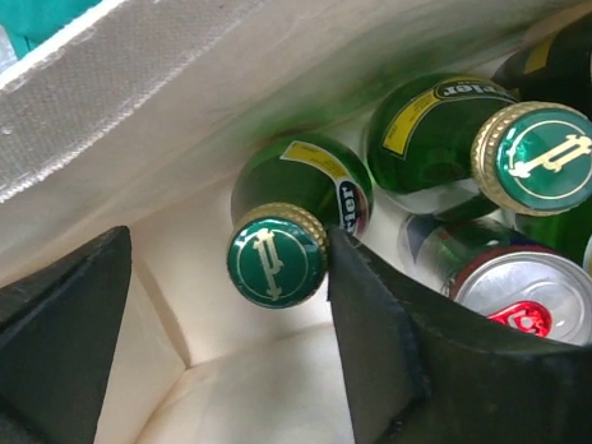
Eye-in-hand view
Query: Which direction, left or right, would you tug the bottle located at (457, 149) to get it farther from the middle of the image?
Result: right
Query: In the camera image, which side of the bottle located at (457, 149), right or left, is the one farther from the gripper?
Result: right
